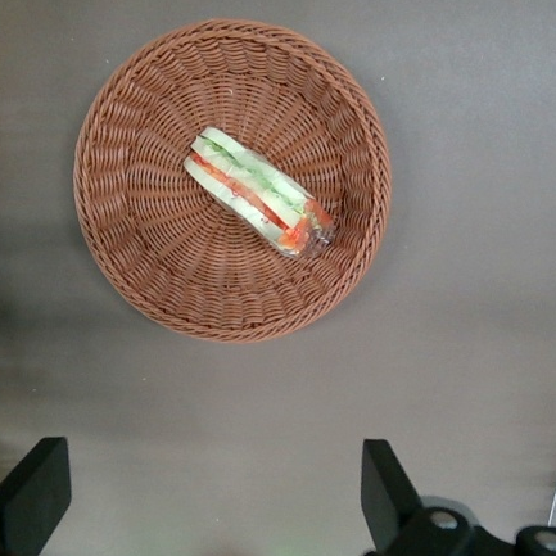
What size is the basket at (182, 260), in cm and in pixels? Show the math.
Physical size ~ 29.1 cm
Edges: (232, 19), (232, 340)
Size in pixels = 340 - 19 = 321 px
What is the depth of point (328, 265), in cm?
49.7
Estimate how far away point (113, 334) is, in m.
0.56
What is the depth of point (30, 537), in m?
0.12
